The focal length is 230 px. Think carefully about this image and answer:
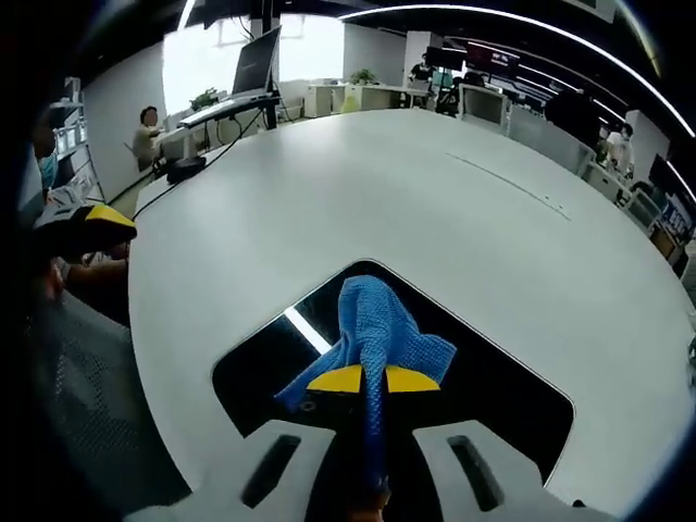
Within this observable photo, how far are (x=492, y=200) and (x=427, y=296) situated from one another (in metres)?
0.217

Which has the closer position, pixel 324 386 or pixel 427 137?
pixel 324 386

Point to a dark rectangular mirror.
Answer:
[272,347]

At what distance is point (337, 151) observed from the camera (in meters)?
0.378

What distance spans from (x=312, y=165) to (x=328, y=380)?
323 mm

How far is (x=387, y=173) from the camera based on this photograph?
0.316 m

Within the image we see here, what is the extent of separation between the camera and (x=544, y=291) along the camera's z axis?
0.170 m

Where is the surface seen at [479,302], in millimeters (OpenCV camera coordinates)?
(94, 31, 164)

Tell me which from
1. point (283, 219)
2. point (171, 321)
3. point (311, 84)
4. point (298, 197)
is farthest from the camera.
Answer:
point (311, 84)

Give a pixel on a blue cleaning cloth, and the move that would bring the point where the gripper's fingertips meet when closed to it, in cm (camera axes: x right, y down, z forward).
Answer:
(376,325), offset (-0.3, -2.3, -1.0)

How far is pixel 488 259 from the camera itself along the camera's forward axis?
0.650ft

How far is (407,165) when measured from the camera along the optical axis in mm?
341

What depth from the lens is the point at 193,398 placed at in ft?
0.337

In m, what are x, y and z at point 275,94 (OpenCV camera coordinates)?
(-0.303, -0.607, 0.607)

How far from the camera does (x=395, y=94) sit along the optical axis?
10.253 feet

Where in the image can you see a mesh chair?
(75, 414)

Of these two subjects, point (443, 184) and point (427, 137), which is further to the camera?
point (427, 137)

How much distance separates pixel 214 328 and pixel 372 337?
11.8 centimetres

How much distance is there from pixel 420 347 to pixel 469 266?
111 mm

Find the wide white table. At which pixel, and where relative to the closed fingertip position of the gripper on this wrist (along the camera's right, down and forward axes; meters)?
[412, 185], offset (0.059, -0.163, 0.165)

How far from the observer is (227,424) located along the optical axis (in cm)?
9.5

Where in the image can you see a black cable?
(224, 151)
